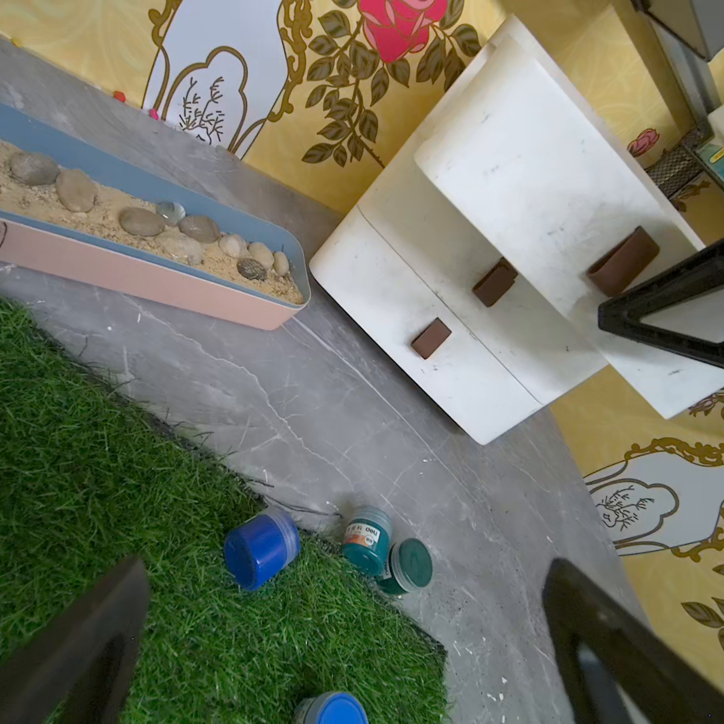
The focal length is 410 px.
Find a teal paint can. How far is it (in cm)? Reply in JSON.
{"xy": [370, 526], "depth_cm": 29.5}
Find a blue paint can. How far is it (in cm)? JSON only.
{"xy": [261, 546], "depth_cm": 22.8}
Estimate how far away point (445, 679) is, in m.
0.29
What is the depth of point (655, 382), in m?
0.31
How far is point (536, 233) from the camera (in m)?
0.28
